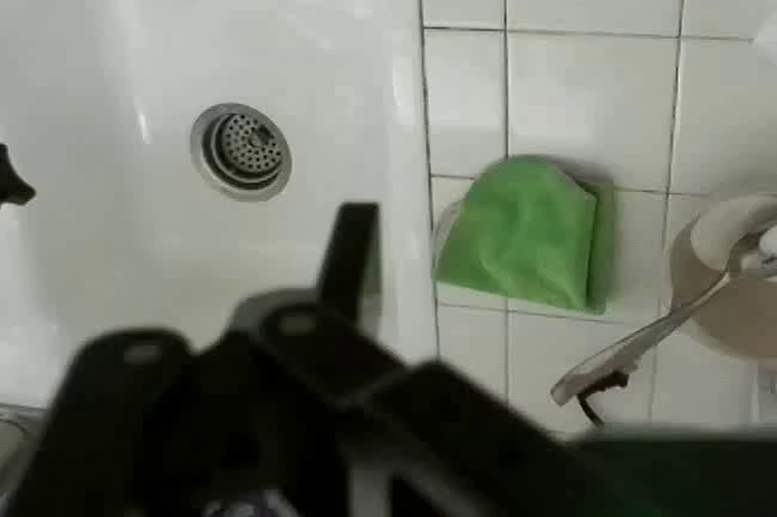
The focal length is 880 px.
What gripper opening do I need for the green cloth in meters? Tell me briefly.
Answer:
0.111 metres, roughly.
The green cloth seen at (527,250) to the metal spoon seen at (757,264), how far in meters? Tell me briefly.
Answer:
About 0.153 metres apart.
